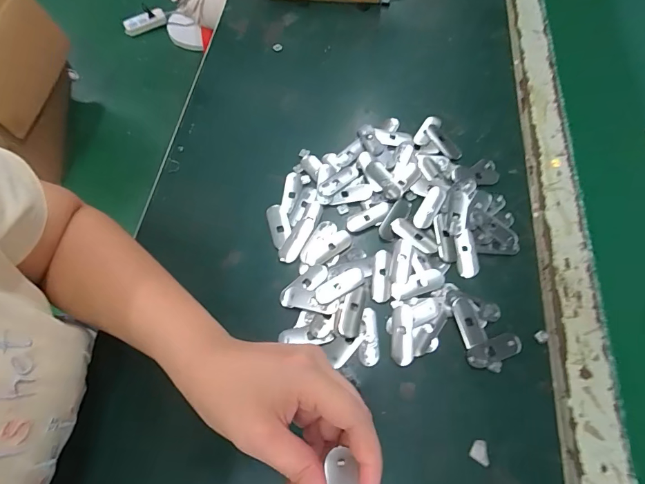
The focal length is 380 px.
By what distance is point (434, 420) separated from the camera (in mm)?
313

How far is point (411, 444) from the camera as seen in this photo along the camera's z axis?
30.8cm

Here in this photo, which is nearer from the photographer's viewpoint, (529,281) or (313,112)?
(529,281)

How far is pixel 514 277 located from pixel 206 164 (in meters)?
0.343

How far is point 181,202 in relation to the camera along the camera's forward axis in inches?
16.28

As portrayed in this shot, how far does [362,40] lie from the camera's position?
20.26 inches

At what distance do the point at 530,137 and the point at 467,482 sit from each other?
0.361 meters

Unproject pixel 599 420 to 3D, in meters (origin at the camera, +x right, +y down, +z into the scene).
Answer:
(0.220, 0.142, 0.306)

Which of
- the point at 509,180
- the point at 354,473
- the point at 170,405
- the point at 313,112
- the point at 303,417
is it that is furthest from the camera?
the point at 313,112

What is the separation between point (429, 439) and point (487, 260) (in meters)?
0.172

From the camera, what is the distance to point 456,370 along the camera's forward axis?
328 mm

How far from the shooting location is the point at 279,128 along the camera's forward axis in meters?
0.455

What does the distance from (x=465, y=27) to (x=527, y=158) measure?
0.716ft

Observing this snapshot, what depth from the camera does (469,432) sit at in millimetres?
309

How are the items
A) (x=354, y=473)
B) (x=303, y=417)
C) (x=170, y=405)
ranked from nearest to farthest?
(x=354, y=473) → (x=303, y=417) → (x=170, y=405)

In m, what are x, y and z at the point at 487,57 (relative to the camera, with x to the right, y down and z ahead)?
(0.210, -0.236, 0.490)

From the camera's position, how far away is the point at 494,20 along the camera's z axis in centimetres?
52.3

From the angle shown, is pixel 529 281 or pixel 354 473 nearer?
pixel 354 473

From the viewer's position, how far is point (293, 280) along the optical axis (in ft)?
1.199

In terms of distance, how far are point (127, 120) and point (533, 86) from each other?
4.256ft

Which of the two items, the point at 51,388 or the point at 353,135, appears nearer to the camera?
the point at 51,388

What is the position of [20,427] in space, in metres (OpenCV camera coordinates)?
(-0.169, 0.104, 0.215)

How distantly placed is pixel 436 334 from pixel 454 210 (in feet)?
0.421
